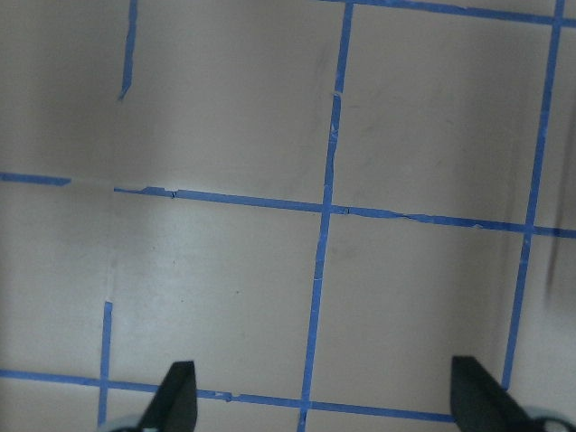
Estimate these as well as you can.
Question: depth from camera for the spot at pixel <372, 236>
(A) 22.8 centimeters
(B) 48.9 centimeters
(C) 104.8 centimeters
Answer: B

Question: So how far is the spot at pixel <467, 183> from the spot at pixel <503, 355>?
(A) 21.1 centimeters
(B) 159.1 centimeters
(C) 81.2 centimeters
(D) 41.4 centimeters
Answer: A

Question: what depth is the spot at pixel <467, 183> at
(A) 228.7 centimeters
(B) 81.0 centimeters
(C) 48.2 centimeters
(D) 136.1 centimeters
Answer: C

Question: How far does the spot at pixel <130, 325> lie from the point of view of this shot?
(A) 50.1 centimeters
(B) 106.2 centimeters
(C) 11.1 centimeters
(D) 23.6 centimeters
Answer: A

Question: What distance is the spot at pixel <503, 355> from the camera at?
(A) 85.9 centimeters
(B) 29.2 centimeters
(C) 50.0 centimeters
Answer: C

